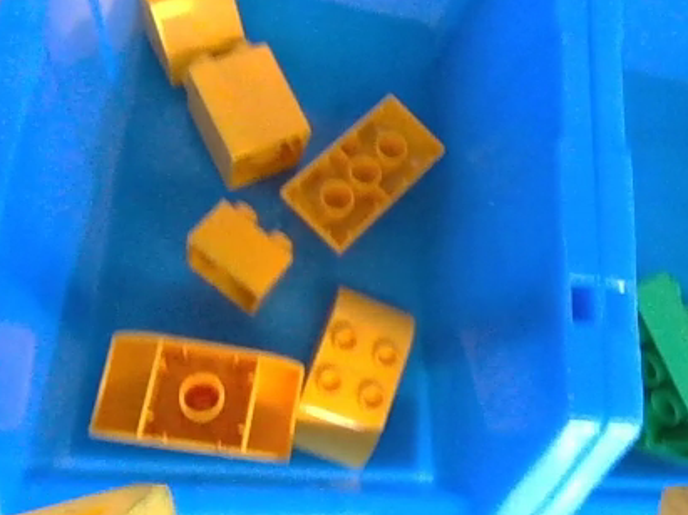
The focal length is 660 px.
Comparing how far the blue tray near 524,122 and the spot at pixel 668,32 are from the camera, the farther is the spot at pixel 668,32.
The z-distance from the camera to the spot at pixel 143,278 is twenty-five centimetres.
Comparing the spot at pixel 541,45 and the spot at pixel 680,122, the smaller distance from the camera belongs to the spot at pixel 541,45.
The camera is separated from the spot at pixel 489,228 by twenty-two centimetres.
